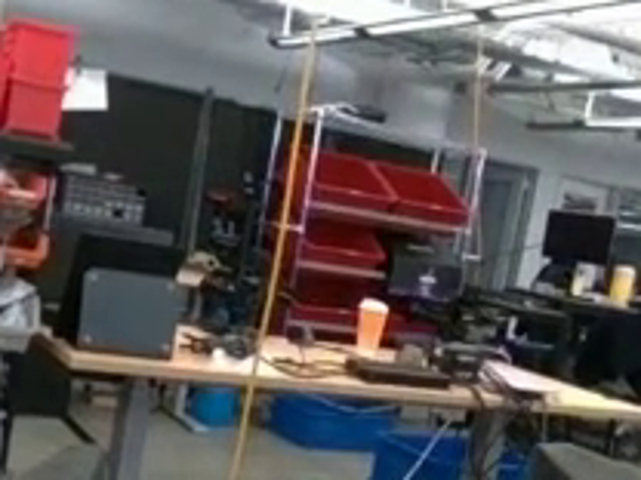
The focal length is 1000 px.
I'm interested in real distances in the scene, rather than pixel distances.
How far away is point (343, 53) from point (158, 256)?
3722 millimetres

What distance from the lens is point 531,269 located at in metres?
5.96

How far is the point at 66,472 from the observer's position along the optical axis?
3.61 inches

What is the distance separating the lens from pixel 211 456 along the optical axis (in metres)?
4.36

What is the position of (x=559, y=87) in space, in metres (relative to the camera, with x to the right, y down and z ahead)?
(1.361, -0.871, 6.006)

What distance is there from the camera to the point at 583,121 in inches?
239.31

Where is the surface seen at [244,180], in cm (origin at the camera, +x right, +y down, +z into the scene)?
(-41.1, -31.0, 526.7)

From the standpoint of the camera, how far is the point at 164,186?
195.88 inches

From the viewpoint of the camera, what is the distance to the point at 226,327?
290.1 centimetres

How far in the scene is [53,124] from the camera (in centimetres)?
215.9

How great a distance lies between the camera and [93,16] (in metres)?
5.22

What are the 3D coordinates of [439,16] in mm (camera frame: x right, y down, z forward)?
(631, -1217, 5659)

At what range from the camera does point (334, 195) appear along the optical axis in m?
4.99
